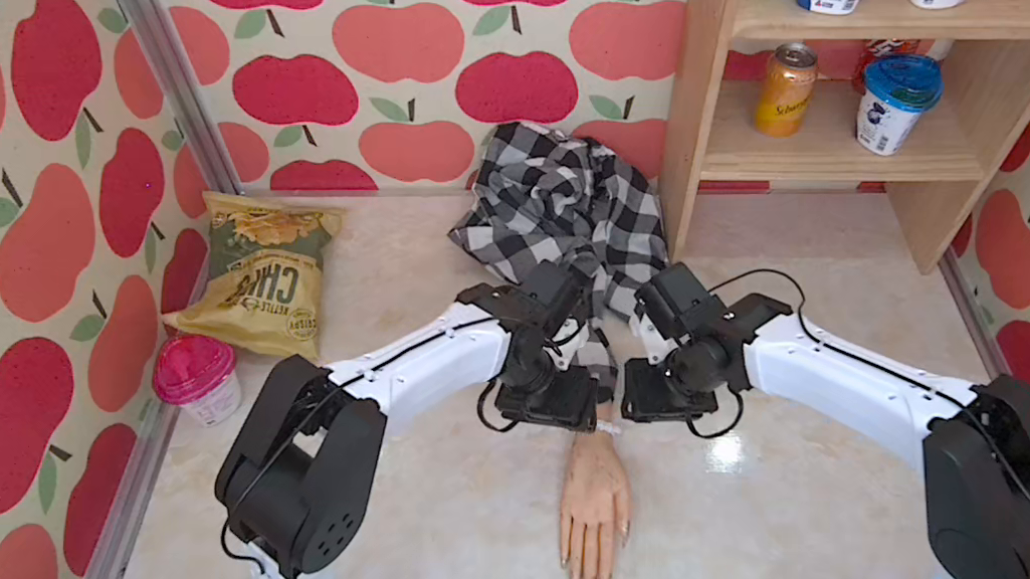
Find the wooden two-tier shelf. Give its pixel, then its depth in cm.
(1027, 0), 82.9 cm
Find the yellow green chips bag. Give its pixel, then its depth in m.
(264, 258), 1.041 m
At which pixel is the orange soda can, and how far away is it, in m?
(788, 76), 0.932 m
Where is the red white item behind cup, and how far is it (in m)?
(937, 48), 1.065 m
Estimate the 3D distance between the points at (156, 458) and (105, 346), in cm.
16.4
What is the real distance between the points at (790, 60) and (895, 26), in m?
0.148
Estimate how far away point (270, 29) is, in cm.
103.9
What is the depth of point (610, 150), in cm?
116.4
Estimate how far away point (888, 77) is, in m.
0.922
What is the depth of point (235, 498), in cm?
51.5
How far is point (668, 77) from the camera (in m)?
1.105
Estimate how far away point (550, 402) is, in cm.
81.2
